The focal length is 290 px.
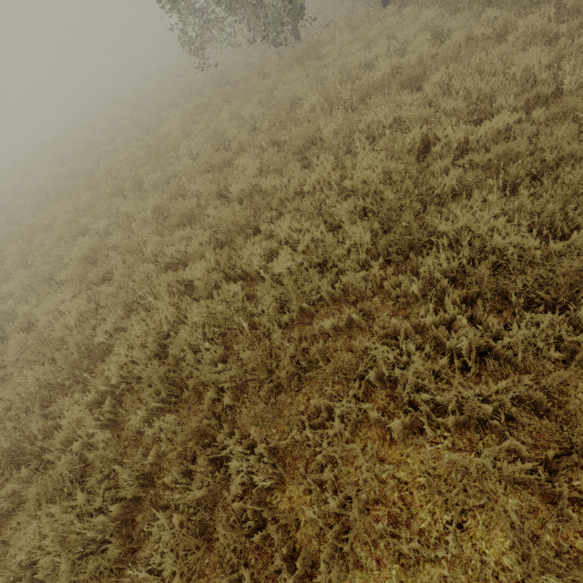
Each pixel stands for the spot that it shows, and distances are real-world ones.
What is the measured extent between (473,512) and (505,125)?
5.13 m

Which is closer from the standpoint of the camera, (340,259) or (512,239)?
(512,239)

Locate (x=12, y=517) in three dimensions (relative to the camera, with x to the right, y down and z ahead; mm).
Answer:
(-3766, 3053, 3932)

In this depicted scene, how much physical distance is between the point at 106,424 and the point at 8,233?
11983mm

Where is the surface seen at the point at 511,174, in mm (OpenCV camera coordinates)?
(2832, -1507, 3752)

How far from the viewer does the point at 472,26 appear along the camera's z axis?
695 cm

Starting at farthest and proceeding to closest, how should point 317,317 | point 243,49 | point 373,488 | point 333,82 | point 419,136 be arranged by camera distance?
point 243,49
point 333,82
point 419,136
point 317,317
point 373,488

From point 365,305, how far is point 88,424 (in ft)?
13.1

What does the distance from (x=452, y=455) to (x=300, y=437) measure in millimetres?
1372

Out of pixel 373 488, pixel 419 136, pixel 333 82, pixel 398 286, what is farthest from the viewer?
pixel 333 82

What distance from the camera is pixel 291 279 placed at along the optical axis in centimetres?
379

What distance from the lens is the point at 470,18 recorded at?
747cm

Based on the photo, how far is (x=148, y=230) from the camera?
657cm

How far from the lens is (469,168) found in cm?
450

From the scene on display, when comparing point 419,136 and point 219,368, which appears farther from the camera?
point 419,136

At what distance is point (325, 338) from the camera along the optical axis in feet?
12.4

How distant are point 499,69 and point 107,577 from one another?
30.9ft

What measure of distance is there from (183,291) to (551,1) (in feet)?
32.9

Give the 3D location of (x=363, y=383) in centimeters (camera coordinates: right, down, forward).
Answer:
(76, 95, 304)

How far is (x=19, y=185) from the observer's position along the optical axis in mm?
18859

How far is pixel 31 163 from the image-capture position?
71.9ft

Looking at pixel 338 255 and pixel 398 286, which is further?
pixel 338 255

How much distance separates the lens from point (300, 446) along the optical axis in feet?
10.1
